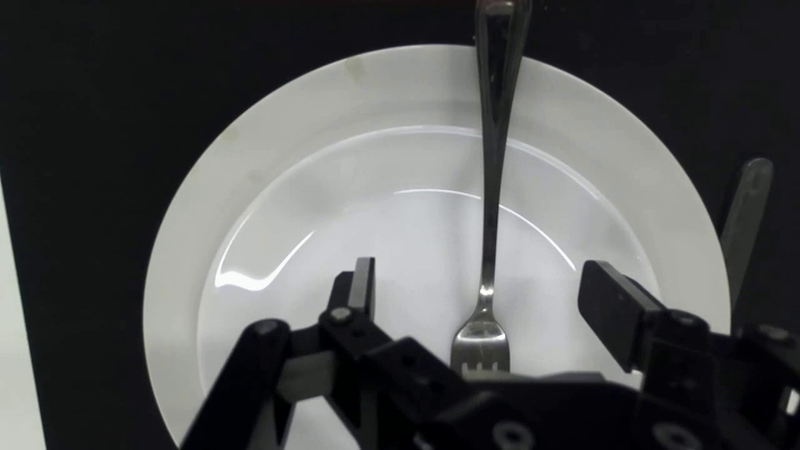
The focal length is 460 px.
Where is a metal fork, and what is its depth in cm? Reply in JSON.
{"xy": [490, 206], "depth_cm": 18.2}
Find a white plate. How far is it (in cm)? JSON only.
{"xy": [299, 118], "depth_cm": 18.1}
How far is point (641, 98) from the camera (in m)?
0.19
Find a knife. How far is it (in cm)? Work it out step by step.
Pixel: (747, 218)
Edge pixels: (723, 226), (756, 236)
Size in pixels = √((756 − 723)² + (236 − 226)²) = 34 px
Real size ≈ 1.6 cm
Distance = focal length × real size ÷ size in pixels = 460 × 1.6 ÷ 34 = 21.6 cm
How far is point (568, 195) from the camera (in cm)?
17.8
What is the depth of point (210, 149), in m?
0.18
